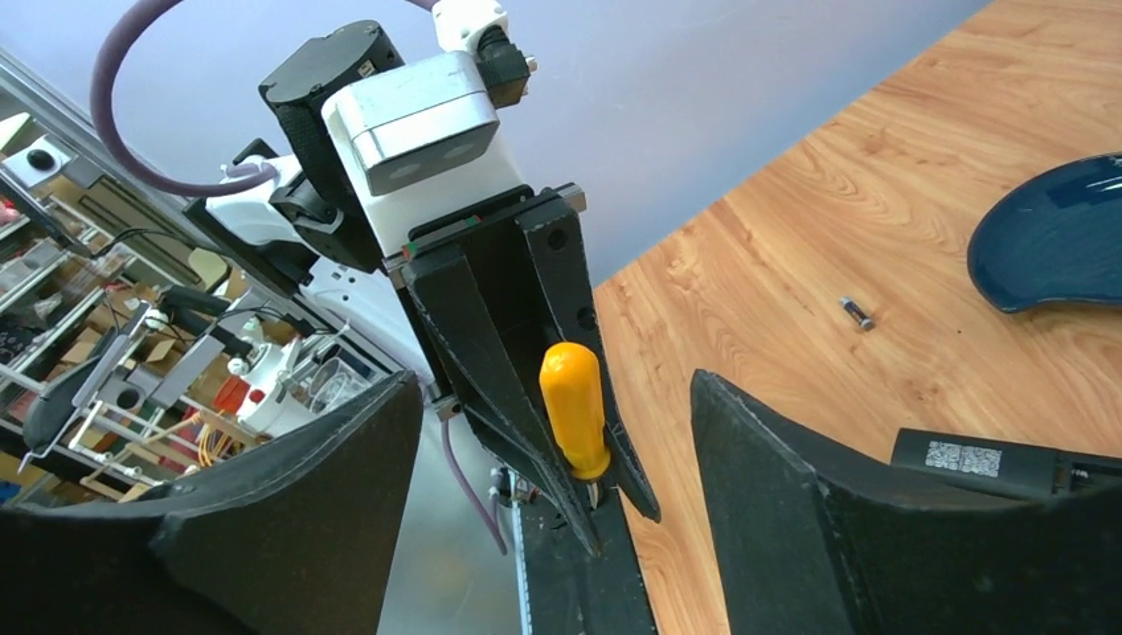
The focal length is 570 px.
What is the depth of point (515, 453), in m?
0.235
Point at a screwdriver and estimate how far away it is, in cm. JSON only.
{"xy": [570, 364], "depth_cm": 15.7}
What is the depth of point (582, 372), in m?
0.158
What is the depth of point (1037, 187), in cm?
45.4
